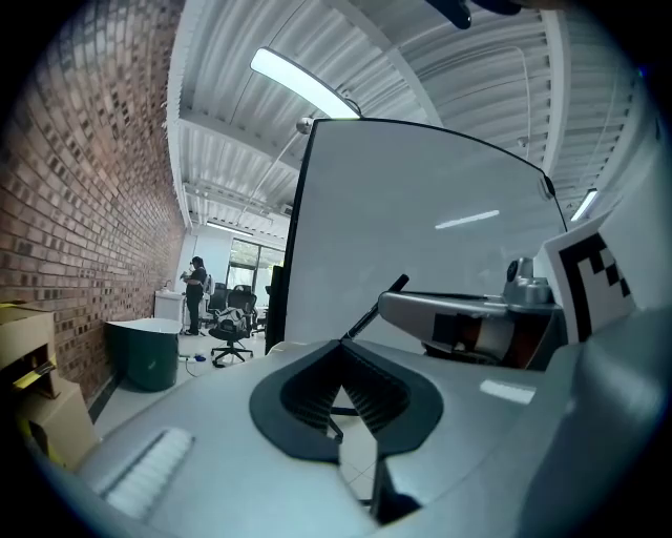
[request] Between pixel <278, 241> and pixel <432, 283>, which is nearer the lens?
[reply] It's pixel <432, 283>.
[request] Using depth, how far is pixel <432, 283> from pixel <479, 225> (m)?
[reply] Roughly 0.24 m in a straight line.
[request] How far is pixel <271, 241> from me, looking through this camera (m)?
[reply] The camera is 3.93 m from pixel <271, 241>.
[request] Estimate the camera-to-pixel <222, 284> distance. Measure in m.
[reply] Approximately 3.41 m.
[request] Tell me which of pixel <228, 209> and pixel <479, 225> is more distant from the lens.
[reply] Pixel <228, 209> sits farther back.
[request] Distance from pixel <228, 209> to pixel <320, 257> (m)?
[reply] Looks like 4.09 m.
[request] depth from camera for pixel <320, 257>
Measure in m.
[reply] About 0.36 m from the camera.
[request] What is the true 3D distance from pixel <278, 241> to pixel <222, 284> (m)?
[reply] Just about 1.81 m.
